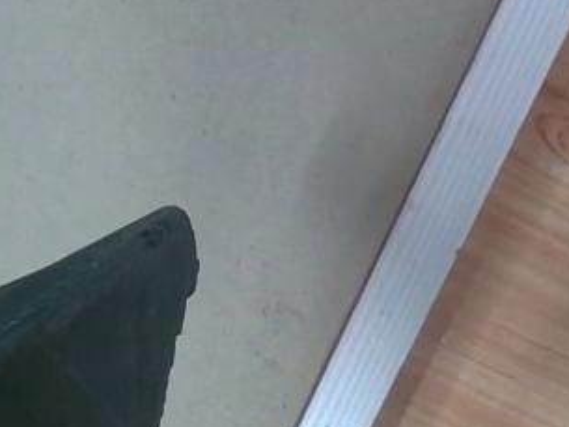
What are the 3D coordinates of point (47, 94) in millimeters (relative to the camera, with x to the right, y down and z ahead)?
(-58, -30, 213)

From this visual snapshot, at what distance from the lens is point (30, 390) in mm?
102

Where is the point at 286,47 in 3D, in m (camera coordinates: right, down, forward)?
(0.001, -0.040, 0.194)

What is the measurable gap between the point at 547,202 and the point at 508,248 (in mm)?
15

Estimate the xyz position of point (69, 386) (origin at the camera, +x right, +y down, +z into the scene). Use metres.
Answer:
(-0.027, 0.022, 0.112)

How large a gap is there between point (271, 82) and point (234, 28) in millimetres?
16

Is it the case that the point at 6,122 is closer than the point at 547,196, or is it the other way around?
the point at 547,196

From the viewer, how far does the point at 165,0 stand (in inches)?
7.84

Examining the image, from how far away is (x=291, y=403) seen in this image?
8.46 inches

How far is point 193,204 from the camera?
0.687 ft

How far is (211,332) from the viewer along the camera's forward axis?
0.708ft

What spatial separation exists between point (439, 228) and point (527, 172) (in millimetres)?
25

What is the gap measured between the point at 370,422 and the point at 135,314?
91 millimetres

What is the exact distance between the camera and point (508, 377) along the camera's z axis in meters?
0.198

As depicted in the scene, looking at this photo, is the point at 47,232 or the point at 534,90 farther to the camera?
the point at 47,232

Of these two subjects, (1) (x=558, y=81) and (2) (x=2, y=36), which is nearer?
(1) (x=558, y=81)

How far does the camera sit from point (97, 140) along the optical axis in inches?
8.35

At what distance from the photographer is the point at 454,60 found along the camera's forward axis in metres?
0.183

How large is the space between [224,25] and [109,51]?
0.030 m

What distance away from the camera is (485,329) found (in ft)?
0.646

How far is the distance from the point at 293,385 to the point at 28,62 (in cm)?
10.5
